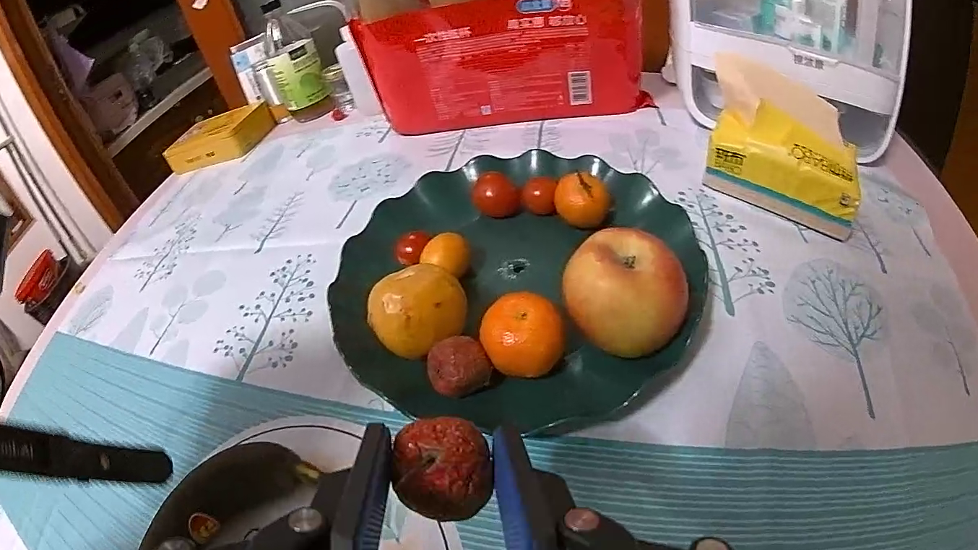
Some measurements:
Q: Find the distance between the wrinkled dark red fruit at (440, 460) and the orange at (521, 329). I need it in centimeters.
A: Straight line: 11.7 centimeters.
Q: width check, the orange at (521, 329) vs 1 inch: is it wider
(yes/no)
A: Yes
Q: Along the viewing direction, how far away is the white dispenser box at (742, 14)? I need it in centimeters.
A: Looks like 30.7 centimeters.
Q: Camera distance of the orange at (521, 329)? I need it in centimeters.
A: It's roughly 21.8 centimeters from the lens.
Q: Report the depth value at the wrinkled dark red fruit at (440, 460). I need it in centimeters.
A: About 11.2 centimeters.
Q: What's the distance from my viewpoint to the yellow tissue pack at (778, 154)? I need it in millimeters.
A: 241 millimeters or so.
